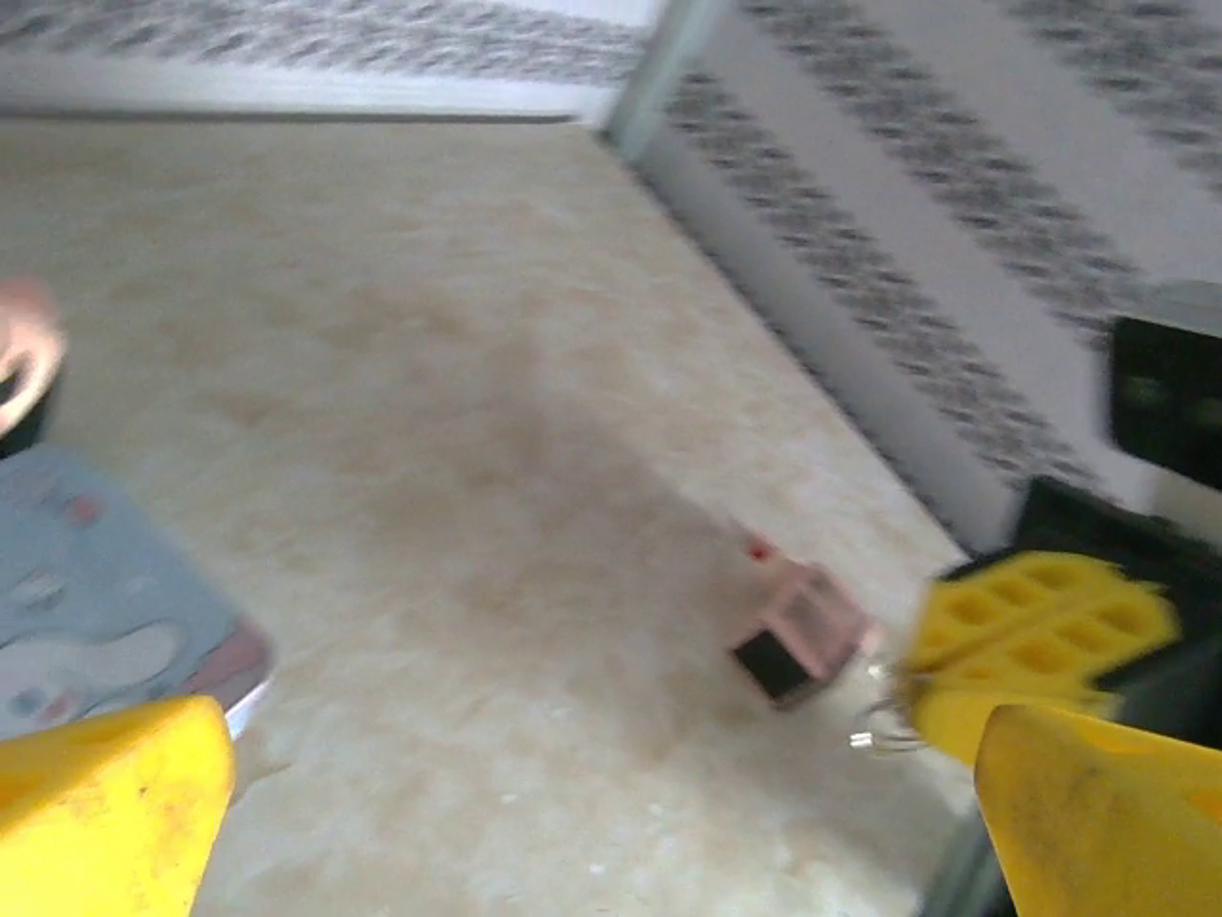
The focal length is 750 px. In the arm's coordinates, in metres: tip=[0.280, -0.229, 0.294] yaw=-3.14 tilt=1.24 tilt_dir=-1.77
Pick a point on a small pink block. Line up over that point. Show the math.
Small pink block: pixel (799, 640)
Where the gripper would land: below the picture
Error right in the picture ≈ 0.248 m
Error up in the picture ≈ 0.182 m
Picture right, in the arm's axes = (cos(yaw), sin(yaw)) = (cos(-3.14), sin(-3.14)) = (-1.000, -0.002)
Picture up, in the arm's axes = (-sin(yaw), cos(yaw)) = (0.002, -1.000)
Move = error right × picture right + error up × picture up = 0.248 × (-1.000, -0.002) + 0.182 × (0.002, -1.000) = (-0.248, -0.182) m
New position = tip + move = (0.280, -0.229) + (-0.248, -0.182) = (0.032, -0.411) m
Distance to move = √((-0.248)² + (-0.182)²) = 0.308 m
Already lined up (within 0.02 m)? 0.308 ≥ 0.02, so no
